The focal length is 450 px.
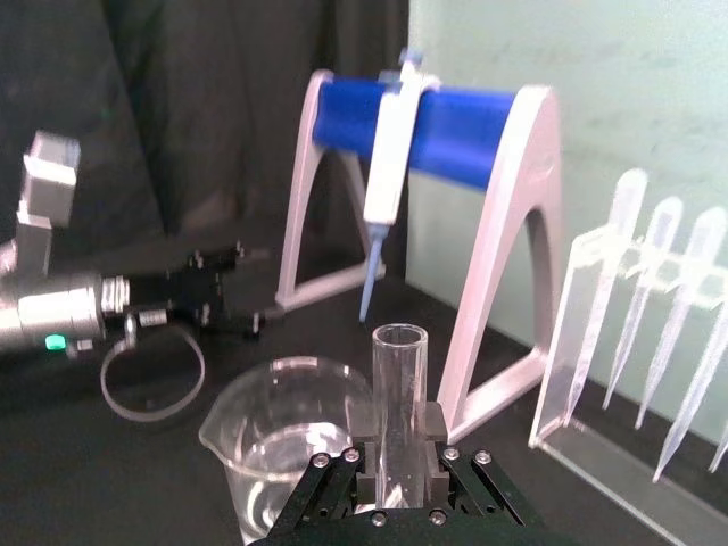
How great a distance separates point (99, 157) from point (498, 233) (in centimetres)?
64.1

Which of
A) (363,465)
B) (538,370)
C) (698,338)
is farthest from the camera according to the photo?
(698,338)

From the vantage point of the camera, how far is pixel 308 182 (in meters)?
0.53

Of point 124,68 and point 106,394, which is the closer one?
point 106,394

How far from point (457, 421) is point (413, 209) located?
2.296 feet

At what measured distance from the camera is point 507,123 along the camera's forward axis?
304 mm

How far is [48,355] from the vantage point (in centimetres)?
50.3

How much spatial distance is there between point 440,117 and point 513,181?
3.69 inches

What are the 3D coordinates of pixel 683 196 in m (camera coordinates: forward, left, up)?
(0.598, -0.431, 0.105)

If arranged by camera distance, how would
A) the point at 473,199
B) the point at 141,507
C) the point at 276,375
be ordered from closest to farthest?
the point at 276,375
the point at 141,507
the point at 473,199

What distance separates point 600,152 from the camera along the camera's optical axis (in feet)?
2.18

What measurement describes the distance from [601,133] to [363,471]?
0.68 meters

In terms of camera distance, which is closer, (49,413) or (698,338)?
(49,413)

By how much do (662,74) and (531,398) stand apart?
18.05 inches

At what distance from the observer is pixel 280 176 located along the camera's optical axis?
88.4 centimetres

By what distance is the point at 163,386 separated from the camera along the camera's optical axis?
17.84 inches

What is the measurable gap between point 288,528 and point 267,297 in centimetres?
52.1

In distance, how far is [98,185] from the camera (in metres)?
0.70

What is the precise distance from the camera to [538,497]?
34.6 centimetres

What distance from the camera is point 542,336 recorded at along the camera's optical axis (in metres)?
0.44

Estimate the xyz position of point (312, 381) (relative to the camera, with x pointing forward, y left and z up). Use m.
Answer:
(0.298, 0.034, -0.072)

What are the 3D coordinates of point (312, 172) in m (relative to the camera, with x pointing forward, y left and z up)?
(0.532, 0.060, 0.121)

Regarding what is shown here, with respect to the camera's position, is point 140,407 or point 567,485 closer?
point 567,485
